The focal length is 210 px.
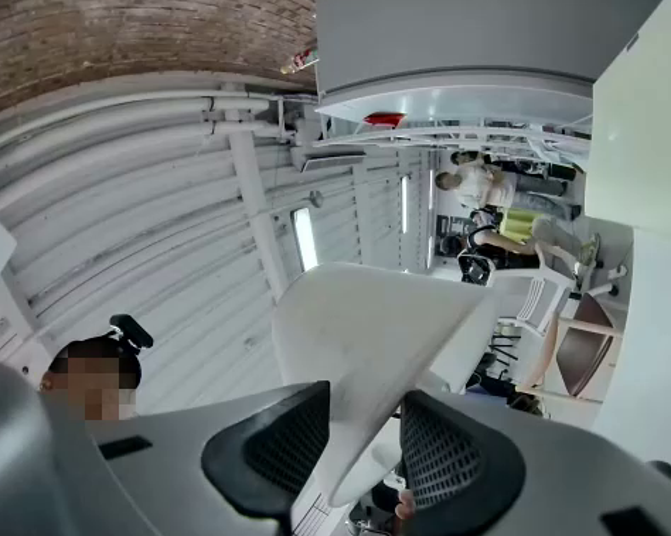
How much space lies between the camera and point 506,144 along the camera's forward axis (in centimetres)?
132.2

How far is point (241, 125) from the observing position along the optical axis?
4.568ft

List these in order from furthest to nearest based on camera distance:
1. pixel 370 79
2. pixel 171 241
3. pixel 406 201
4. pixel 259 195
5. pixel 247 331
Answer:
pixel 406 201 > pixel 247 331 > pixel 259 195 > pixel 171 241 > pixel 370 79

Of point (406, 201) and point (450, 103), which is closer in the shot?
point (450, 103)

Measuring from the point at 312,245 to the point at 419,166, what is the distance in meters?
4.595

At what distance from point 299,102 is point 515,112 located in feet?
6.416

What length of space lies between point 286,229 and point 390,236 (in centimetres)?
314.1

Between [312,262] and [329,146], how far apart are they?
4.683 feet

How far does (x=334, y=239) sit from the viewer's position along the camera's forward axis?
11.051 ft

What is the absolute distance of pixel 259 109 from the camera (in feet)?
4.919

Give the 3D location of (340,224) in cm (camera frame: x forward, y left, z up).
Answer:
(342.3, -7.3, 70.9)

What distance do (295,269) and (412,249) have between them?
141.61 inches

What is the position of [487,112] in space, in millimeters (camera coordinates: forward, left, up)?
(571, -538, 589)

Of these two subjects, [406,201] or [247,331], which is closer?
[247,331]

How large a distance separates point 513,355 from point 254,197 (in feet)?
12.896

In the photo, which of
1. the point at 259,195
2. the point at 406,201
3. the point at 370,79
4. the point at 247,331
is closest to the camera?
the point at 370,79

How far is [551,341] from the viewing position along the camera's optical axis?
0.471m

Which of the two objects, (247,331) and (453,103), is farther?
(247,331)

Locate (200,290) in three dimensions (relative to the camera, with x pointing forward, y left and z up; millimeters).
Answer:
(1808, 1232, -194)

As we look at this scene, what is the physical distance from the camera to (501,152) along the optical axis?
5.042 feet

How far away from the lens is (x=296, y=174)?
2.502 meters

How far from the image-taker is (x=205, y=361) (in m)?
1.901

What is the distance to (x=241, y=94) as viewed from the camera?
1305mm
